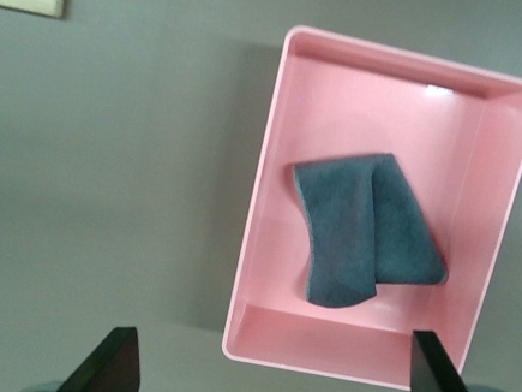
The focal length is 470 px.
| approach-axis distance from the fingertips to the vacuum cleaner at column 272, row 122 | Vacuum cleaner not visible |
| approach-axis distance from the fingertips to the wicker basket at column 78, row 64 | Not in this picture |
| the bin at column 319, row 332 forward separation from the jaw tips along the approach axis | 0.348 m |
